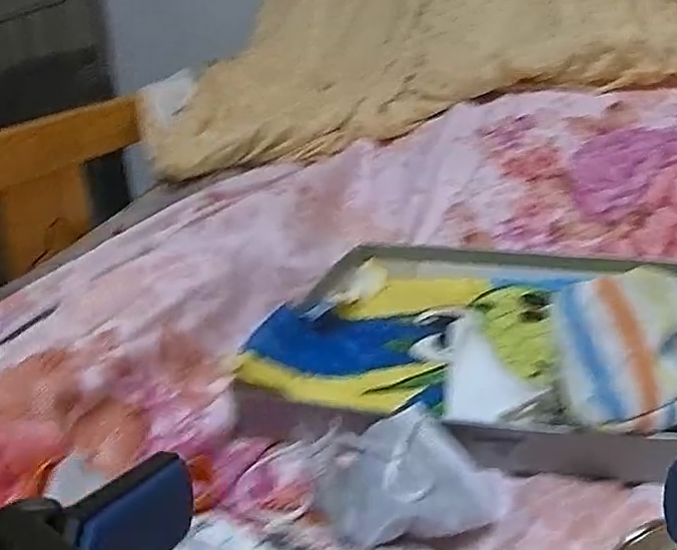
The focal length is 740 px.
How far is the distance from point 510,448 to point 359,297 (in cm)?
25.4

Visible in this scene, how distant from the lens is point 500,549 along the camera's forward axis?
341 millimetres

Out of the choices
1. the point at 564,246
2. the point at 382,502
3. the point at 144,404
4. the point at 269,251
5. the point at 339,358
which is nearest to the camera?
the point at 382,502

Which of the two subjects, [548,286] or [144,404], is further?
[548,286]

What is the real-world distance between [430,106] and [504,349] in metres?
0.407

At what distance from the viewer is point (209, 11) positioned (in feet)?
4.905

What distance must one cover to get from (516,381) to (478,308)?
0.475 ft

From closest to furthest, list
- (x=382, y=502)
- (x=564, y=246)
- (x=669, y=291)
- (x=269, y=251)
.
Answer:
1. (x=382, y=502)
2. (x=669, y=291)
3. (x=269, y=251)
4. (x=564, y=246)

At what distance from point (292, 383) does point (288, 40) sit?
2.473 feet

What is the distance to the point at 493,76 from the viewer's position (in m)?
0.804

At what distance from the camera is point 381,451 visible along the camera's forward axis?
0.368 m

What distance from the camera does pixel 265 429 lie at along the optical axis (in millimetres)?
449

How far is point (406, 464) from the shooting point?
0.362 meters

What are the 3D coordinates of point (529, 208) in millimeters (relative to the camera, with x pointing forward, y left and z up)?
(689, -182, 64)

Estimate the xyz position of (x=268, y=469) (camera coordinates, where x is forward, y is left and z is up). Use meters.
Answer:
(0.427, 0.043, -0.114)

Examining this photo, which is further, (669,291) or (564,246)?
(564,246)

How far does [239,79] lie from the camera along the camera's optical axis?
96.6cm

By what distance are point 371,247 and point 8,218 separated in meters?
0.369

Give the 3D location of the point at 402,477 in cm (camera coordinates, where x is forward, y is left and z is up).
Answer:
(35.1, -3.0, -9.9)

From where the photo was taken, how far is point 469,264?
2.065ft

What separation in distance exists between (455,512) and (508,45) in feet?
2.054

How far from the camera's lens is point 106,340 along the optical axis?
43.8 cm

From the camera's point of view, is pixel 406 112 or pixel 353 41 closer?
pixel 406 112
